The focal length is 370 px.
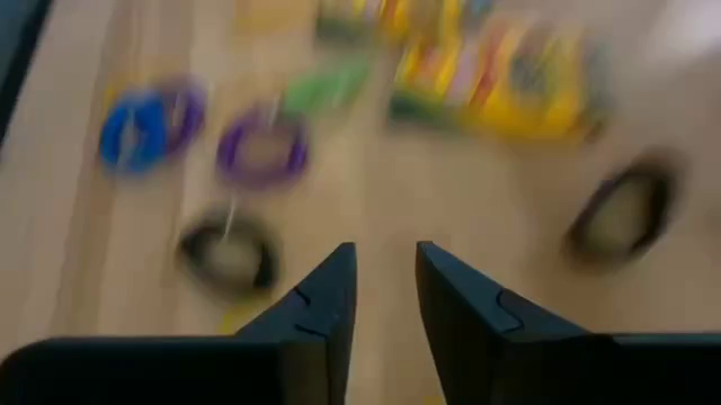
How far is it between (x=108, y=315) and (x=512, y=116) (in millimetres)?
236

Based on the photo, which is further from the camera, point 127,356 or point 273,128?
point 273,128

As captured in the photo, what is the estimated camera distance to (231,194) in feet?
0.687

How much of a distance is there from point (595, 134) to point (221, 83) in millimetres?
232

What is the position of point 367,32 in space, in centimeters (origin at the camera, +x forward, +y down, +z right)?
(25.1, -11.6, 0.7)

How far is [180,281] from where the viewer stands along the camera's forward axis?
0.190 meters

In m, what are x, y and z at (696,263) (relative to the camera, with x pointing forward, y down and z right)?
(0.156, 0.028, 0.146)

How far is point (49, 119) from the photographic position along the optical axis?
26.2cm

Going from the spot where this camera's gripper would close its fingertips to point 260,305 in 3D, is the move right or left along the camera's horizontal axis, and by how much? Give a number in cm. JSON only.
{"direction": "left", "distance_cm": 5.8}

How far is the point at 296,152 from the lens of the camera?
21.1cm

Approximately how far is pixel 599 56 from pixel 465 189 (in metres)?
0.120

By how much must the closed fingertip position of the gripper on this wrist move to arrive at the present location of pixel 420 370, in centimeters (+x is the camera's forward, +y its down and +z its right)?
(4.5, 5.4, 1.6)

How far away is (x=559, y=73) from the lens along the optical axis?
7.90 inches

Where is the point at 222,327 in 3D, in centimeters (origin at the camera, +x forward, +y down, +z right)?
(17.5, 6.2, -6.5)

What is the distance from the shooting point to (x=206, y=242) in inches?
7.70

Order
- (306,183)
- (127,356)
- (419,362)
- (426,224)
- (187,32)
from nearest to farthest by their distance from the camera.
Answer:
(127,356), (419,362), (426,224), (306,183), (187,32)

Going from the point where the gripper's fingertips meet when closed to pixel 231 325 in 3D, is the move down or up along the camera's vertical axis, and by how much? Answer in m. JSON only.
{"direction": "down", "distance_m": 0.042}

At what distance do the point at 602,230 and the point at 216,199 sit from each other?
7.83 inches

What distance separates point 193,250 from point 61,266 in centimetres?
8.2

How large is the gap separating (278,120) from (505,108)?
13.2cm

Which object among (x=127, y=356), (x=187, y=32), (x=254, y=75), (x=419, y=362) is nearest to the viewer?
(x=127, y=356)

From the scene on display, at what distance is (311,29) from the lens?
0.862ft

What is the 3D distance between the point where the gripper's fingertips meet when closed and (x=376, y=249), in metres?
0.073

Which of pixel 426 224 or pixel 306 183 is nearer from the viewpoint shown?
pixel 426 224

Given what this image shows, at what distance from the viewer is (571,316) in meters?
0.155

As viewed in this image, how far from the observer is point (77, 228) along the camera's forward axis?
8.45 inches

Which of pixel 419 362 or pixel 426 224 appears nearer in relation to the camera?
pixel 419 362
